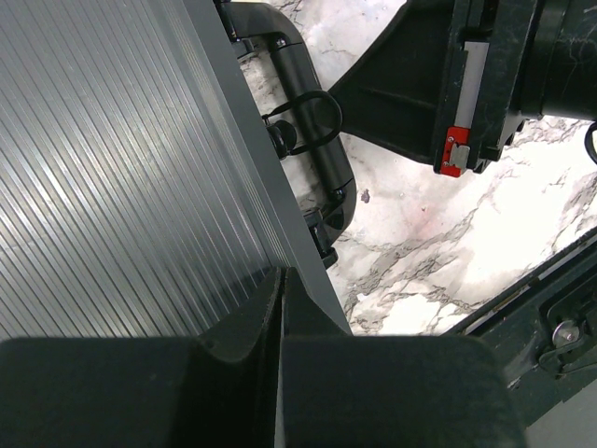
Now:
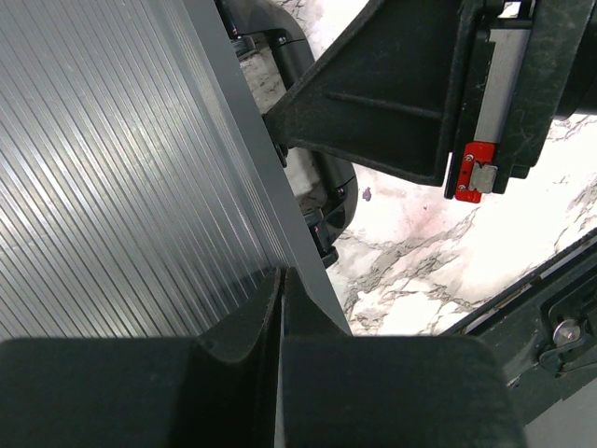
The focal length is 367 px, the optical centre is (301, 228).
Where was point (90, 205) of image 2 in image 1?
[91, 205]
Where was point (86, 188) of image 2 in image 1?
[86, 187]
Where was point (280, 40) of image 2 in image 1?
[278, 43]
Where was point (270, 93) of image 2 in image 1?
[269, 96]
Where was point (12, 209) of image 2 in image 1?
[12, 208]
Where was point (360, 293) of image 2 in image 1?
[359, 295]
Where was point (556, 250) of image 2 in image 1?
[553, 251]
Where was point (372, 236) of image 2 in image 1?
[371, 238]
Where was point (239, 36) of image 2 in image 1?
[238, 39]
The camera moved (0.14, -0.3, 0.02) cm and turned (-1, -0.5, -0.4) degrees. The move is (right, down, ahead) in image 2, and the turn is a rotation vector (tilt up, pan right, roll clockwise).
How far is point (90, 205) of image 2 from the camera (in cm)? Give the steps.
Same point in image 1: (91, 205)
Lens distortion: small
Corrected for the turn = (91, 205) rotated by (1, 0.5, 0.4) degrees = (95, 197)
Disparity in y = 197 - 205 = -8 px, too small to triangulate
Depth by eye ≈ 12.7 cm
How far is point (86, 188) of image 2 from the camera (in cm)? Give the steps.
Same point in image 1: (86, 187)
Lens distortion: small
Corrected for the turn = (86, 187) rotated by (1, 0.5, 0.4) degrees = (90, 179)
Disparity in y = 179 - 188 = -9 px, too small to triangulate
Depth by eye ≈ 12.6 cm
